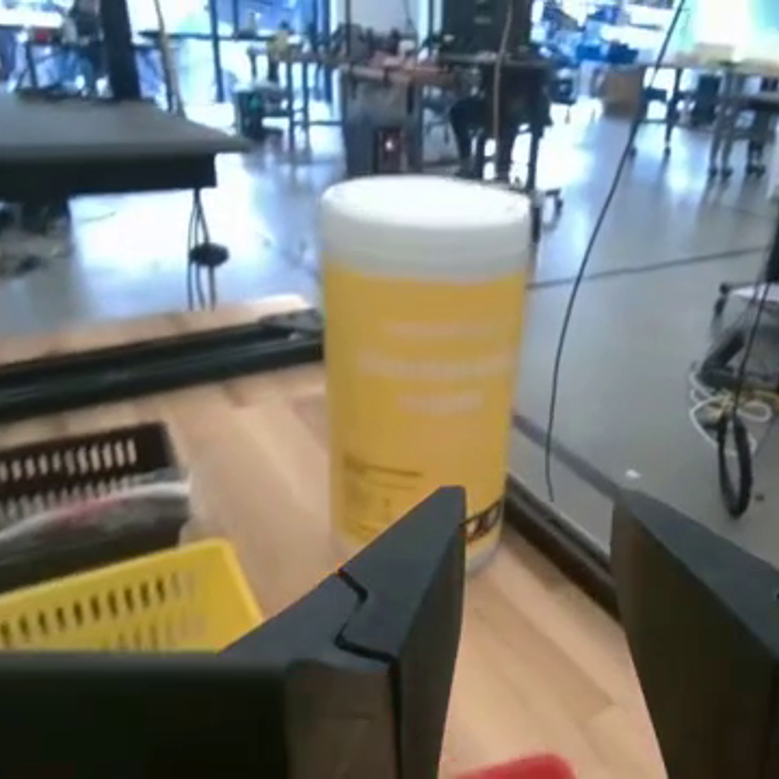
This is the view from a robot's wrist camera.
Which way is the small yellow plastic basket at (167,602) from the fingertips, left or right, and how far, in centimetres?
Left 16.7 centimetres.

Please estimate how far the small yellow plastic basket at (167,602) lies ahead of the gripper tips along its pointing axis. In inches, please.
About 7.4 inches.

